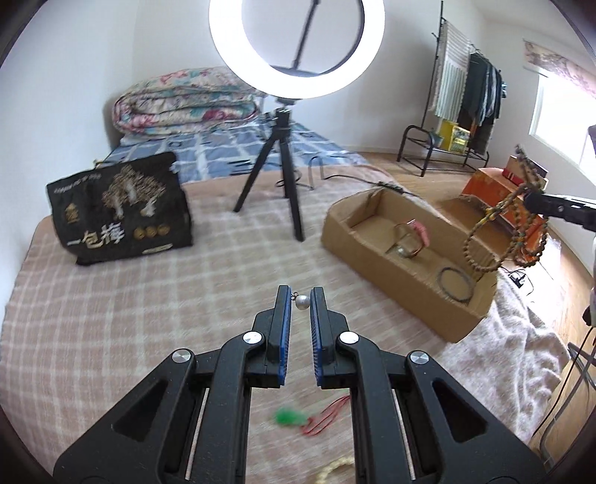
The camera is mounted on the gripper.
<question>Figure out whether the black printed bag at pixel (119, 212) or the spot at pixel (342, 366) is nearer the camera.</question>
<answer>The spot at pixel (342, 366)</answer>
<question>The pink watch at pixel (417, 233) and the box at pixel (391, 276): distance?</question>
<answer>0.102m</answer>
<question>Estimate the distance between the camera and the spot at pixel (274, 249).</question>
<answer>0.339m</answer>
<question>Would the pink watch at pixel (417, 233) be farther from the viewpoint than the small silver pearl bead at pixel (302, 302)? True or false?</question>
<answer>True</answer>
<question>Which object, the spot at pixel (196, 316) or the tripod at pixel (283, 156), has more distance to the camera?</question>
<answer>The tripod at pixel (283, 156)</answer>
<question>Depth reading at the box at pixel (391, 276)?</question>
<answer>0.259m</answer>
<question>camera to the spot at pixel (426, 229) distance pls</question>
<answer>0.368m</answer>
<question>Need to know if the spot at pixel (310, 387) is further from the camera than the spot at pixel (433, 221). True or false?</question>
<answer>False</answer>
